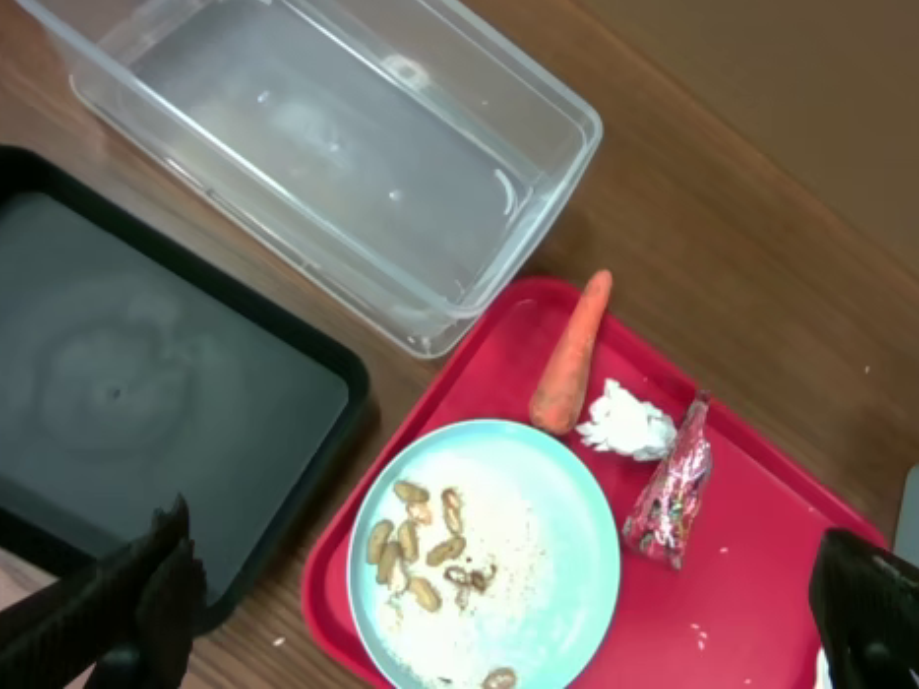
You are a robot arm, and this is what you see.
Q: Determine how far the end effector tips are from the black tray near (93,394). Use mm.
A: about 386 mm
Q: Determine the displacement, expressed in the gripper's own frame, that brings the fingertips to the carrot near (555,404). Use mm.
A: right: 34 mm, down: 169 mm, forward: 313 mm
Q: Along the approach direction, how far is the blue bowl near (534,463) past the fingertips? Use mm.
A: about 295 mm
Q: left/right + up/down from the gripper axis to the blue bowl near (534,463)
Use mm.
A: right: 19 mm, down: 207 mm
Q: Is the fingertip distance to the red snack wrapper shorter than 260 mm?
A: no
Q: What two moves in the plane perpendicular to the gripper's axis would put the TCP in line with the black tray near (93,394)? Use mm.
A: left: 253 mm, down: 130 mm
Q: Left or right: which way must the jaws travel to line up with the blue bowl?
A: right
